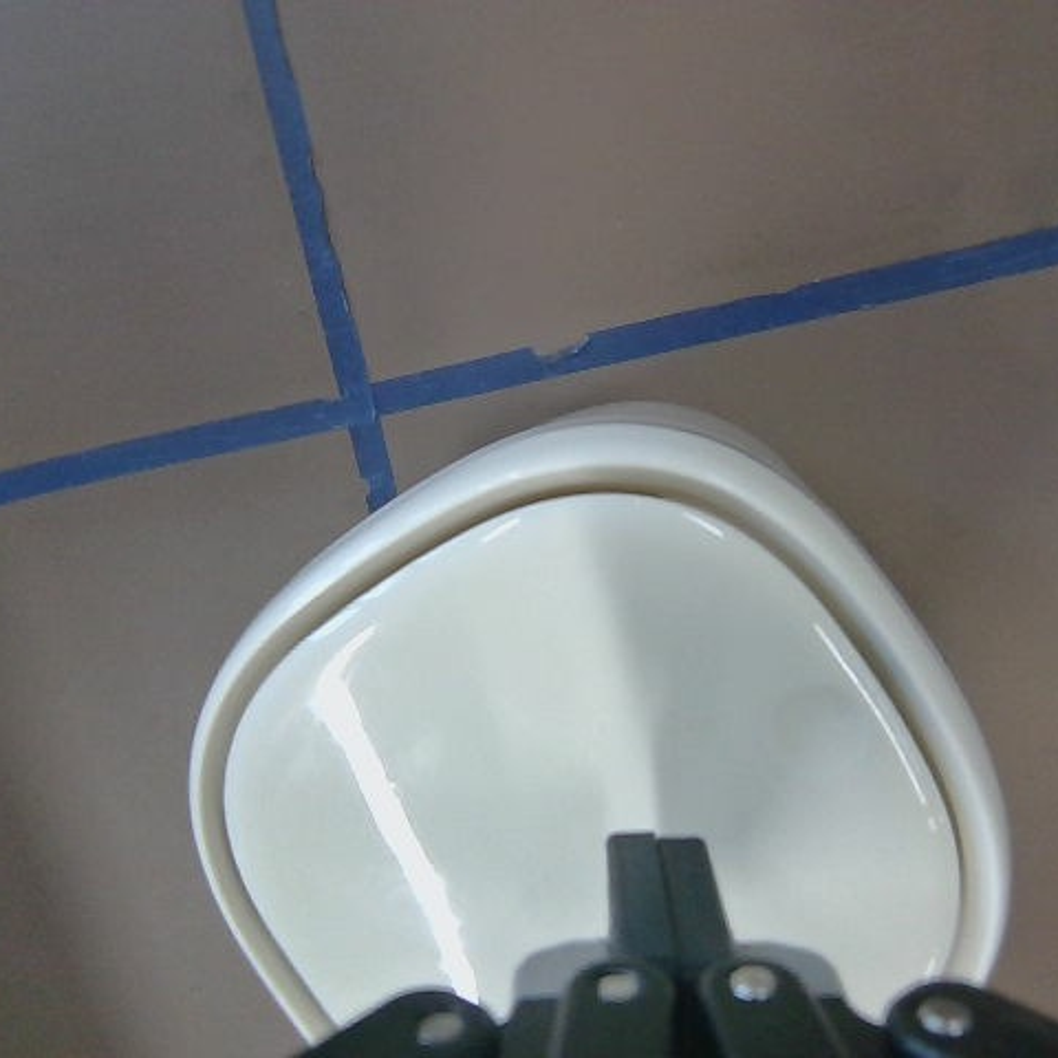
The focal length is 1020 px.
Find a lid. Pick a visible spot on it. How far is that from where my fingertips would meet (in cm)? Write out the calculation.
Where the fingertips would meet: pixel (657, 905), depth ≈ 16.0 cm
Lid: pixel (602, 662), depth ≈ 16.5 cm
Forward = object depth − fingertip depth = 16.5 − 16.0 = 0.5 cm
Right of the fingertips ≈ -0.8 cm
Down from the fingertips ≈ -3.7 cm
Distance = √(forward² + right² + down²) = √(0.5² + (-0.8)² + (-3.7)²) = 3.8 cm
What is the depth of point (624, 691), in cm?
16.6
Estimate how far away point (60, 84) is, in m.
0.287
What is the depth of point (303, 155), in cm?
28.4
